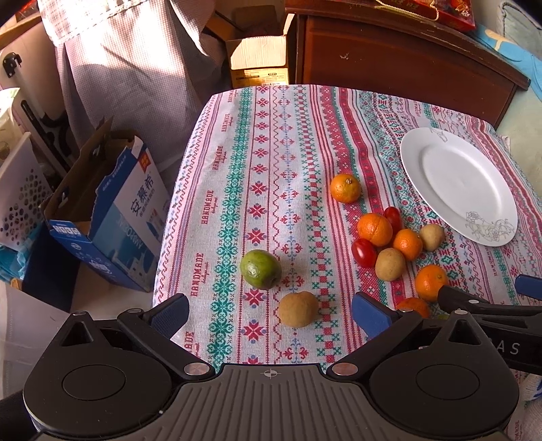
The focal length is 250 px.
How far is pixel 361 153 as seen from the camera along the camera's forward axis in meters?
0.29

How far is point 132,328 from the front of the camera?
0.08 m

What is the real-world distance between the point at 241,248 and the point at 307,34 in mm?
338

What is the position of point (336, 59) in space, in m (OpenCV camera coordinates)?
(0.103, -0.279, 0.325)

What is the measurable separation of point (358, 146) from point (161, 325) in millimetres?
292

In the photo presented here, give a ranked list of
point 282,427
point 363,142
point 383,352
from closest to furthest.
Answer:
1. point 282,427
2. point 383,352
3. point 363,142

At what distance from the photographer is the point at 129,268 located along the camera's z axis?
1.471 ft

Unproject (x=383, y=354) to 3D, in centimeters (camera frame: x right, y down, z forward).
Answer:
(3.3, 3.6, 6.4)

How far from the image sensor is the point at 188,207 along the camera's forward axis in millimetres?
242

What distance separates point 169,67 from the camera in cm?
36.9

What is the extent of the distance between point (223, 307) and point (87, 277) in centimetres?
59.0

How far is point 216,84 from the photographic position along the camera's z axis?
1.605 feet

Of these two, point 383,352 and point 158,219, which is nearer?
point 383,352

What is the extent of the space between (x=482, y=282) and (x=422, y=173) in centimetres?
14.9

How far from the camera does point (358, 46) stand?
0.30 metres

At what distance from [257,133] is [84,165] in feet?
1.11

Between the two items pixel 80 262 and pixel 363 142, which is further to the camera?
pixel 80 262

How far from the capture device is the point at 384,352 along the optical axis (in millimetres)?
65

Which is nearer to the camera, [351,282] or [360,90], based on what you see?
[351,282]

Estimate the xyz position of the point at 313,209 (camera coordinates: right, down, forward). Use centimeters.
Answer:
(4.1, -2.4, 24.4)

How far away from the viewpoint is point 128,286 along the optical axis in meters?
0.52

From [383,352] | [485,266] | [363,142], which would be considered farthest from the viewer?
[363,142]

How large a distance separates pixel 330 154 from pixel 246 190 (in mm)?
109
